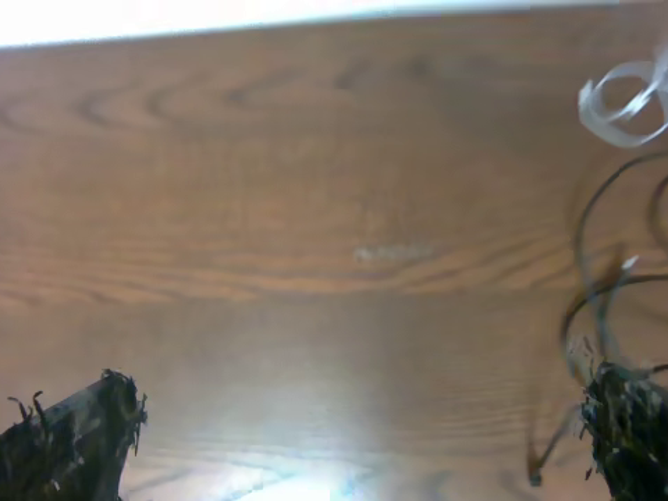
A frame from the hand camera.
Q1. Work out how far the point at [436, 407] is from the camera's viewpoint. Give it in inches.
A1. ~18.3 inches

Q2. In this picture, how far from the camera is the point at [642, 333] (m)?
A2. ~0.458 metres

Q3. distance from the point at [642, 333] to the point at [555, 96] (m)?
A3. ~0.282 metres

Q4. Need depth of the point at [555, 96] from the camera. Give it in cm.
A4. ~52.1 centimetres

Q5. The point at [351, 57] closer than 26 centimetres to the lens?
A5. no

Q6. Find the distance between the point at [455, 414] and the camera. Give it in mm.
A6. ~462 millimetres

